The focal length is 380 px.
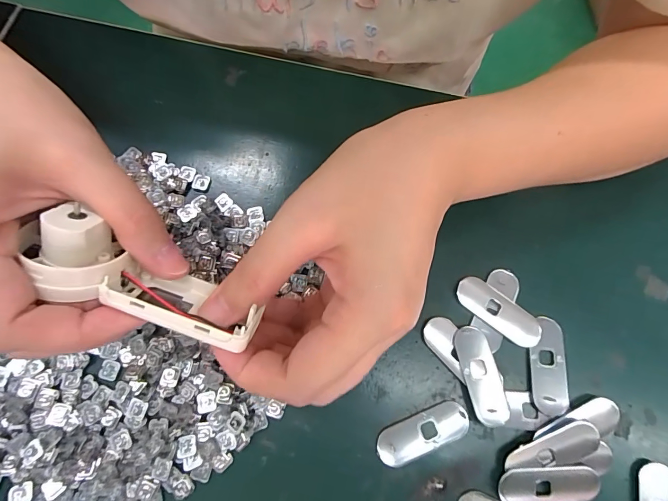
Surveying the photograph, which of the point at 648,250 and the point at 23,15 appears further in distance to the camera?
the point at 23,15

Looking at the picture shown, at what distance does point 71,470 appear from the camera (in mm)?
194

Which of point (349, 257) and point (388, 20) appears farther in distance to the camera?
point (388, 20)

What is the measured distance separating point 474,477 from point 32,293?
21.8 cm

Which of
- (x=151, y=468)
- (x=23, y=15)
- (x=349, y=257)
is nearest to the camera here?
(x=349, y=257)

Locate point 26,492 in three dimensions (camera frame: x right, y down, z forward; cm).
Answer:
(-15.4, 12.0, 19.3)

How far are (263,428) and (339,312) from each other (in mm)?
114

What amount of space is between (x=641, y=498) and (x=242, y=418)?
20.7 centimetres

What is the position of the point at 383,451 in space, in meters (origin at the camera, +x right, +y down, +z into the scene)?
(0.025, 0.104, 0.205)

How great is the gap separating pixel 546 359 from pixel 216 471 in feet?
0.62

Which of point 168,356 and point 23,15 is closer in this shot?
point 168,356

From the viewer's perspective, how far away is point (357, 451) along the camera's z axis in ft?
0.68

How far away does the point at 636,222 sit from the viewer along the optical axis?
9.40 inches

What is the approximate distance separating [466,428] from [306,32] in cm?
26.2

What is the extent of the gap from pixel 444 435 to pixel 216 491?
122mm

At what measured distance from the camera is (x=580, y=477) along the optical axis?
0.20 metres

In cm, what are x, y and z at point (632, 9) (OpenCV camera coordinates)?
(16.9, -13.7, 20.9)

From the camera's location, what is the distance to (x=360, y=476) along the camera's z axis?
0.20 metres

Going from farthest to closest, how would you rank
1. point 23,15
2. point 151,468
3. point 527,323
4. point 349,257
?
point 23,15
point 527,323
point 151,468
point 349,257

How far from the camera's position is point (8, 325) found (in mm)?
118

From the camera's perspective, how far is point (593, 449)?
0.666 feet

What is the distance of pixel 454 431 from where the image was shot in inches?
8.27

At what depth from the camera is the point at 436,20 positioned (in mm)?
214
